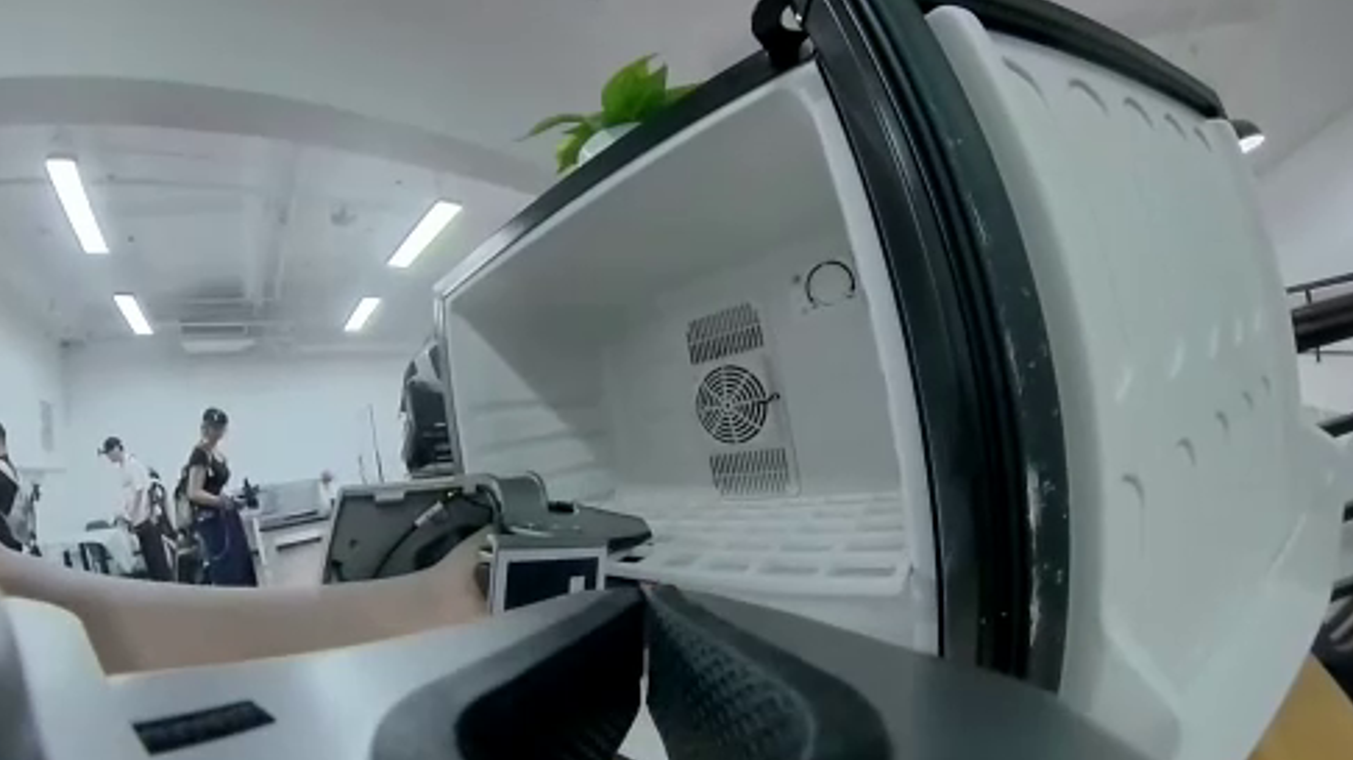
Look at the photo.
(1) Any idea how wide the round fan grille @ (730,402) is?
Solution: 7.8 cm
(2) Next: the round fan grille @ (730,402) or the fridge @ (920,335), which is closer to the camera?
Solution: the fridge
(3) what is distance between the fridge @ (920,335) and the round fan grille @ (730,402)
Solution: 30.4 cm
